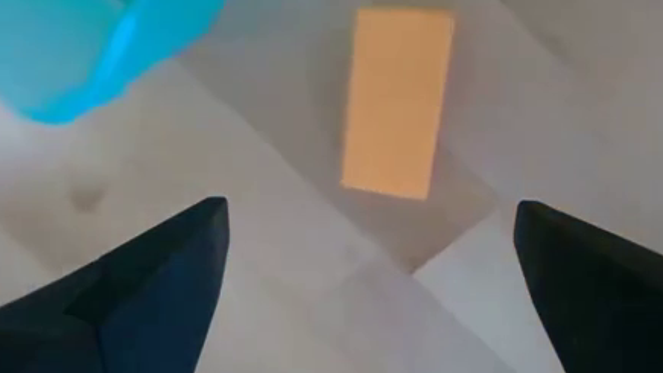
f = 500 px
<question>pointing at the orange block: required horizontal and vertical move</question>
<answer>1.2 centimeters to the right / 0.9 centimeters up.</answer>
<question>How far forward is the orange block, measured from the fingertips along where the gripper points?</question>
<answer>5.9 centimeters.</answer>
